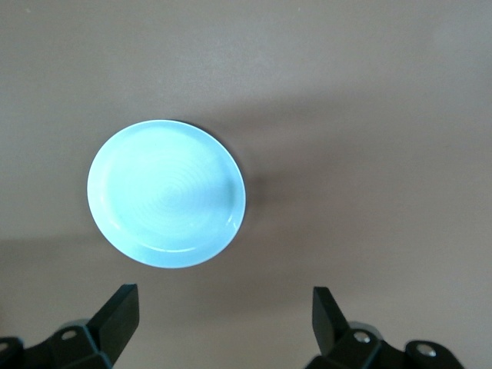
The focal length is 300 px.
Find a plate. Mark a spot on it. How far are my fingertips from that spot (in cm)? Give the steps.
Where the fingertips would meet: pixel (228, 294), depth: about 16.4 cm
Plate: pixel (166, 192), depth: about 36.6 cm
Ahead = object depth - fingertip depth = 36.6 - 16.4 = 20.2 cm
Right of the fingertips: about -8.9 cm
Down from the fingertips: about -5.1 cm
Total distance = sqrt(ahead^2 + right^2 + down^2) = sqrt(20.2^2 + (-8.9)^2 + (-5.1)^2) = 22.7 cm
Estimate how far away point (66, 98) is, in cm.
33.2
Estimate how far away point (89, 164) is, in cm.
35.5
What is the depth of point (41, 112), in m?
0.336
